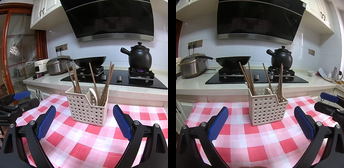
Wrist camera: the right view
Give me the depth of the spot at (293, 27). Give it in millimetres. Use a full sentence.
The spot at (293, 27) has a depth from the camera of 694 millimetres.

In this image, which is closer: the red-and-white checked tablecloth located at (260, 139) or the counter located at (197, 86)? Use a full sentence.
Between the red-and-white checked tablecloth located at (260, 139) and the counter located at (197, 86), the lens is nearest to the red-and-white checked tablecloth.

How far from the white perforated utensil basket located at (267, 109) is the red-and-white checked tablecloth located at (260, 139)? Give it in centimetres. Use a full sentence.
The segment joining the red-and-white checked tablecloth located at (260, 139) and the white perforated utensil basket located at (267, 109) has a length of 11.8 centimetres.

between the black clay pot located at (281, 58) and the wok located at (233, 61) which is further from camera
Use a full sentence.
Between the black clay pot located at (281, 58) and the wok located at (233, 61), the more distant from the lens is the black clay pot.

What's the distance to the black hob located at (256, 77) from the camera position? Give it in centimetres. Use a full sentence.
The black hob located at (256, 77) sits 52.9 centimetres from the camera.

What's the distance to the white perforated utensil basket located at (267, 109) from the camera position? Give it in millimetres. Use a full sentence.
The camera sees the white perforated utensil basket located at (267, 109) at a depth of 276 millimetres.

